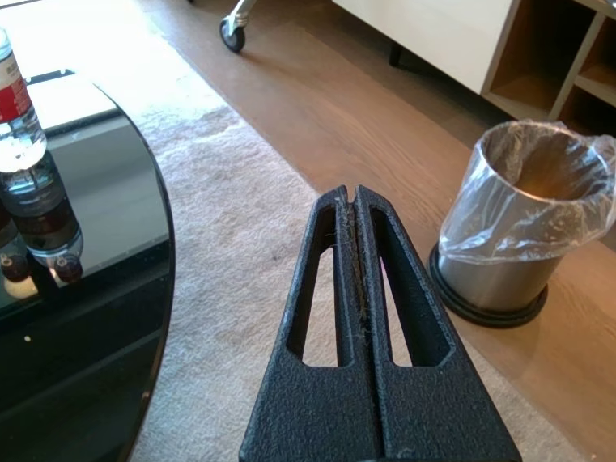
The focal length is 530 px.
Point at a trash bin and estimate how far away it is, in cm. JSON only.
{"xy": [494, 227], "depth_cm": 77.5}
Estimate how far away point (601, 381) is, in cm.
89.6
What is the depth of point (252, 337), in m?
0.92
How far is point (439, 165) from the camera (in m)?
1.28
